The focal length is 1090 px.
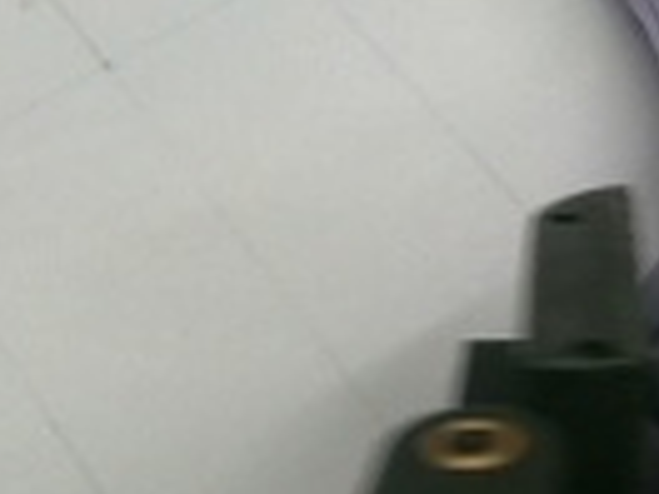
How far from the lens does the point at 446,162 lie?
0.145m

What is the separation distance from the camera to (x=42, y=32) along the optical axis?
16.9cm

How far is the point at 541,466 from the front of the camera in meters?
0.074

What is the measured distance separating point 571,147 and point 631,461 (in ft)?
0.222

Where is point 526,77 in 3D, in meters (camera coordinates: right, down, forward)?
(0.027, -0.023, 0.150)

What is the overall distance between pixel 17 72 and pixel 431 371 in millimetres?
75

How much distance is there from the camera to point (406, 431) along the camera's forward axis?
8.1 cm

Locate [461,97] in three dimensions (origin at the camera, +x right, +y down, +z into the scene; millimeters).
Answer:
(18, -20, 150)

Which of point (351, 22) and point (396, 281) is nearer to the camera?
point (396, 281)

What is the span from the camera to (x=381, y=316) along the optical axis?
0.135 meters

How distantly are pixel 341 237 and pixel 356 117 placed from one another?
1.9 cm

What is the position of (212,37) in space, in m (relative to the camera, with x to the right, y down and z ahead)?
(-0.015, -0.029, 0.163)

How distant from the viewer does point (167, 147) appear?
0.507 feet

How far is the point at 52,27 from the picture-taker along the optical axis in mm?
169

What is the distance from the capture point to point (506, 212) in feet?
0.457

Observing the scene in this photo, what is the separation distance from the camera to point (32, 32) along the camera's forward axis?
0.556 feet

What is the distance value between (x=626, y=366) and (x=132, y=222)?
0.271 ft

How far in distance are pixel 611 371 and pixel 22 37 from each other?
0.114m
